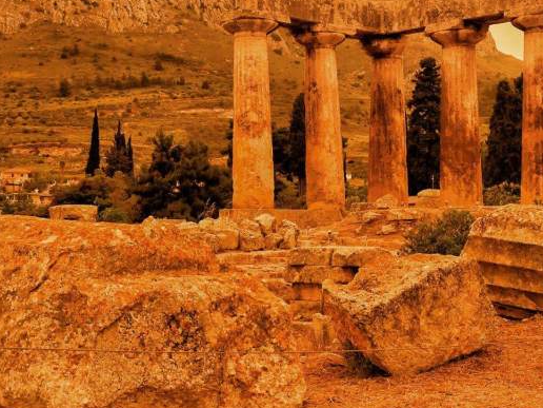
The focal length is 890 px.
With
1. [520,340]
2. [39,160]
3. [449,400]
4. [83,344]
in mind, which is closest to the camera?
[83,344]

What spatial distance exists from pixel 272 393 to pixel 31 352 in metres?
1.47

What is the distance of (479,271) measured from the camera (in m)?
8.26

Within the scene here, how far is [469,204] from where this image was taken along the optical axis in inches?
843

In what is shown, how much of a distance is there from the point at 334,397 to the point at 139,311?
223cm

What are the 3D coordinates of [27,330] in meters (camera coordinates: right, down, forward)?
(-1.38, 0.71, 5.11)

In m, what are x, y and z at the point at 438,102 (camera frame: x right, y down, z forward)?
(7.96, -4.82, 41.95)

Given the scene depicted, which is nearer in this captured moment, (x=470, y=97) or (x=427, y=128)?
(x=470, y=97)

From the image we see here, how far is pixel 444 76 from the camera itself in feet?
71.7

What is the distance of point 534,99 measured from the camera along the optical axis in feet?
66.9

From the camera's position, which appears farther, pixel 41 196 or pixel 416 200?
pixel 41 196

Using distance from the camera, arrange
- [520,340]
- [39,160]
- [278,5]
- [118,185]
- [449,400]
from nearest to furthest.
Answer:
1. [449,400]
2. [520,340]
3. [278,5]
4. [118,185]
5. [39,160]

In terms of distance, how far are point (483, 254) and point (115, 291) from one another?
588 cm

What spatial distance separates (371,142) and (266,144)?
14.0 ft

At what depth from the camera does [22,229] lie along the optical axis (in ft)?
19.2

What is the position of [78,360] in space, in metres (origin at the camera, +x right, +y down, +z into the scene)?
(-1.06, 0.86, 4.98)

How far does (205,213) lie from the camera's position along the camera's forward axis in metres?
28.2

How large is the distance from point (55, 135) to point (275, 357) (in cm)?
6847

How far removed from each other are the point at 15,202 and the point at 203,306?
30.4 m

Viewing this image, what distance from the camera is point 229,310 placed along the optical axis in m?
5.56

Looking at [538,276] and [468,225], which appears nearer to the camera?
[538,276]

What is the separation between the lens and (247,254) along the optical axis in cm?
1476

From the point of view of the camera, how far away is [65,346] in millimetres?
5010
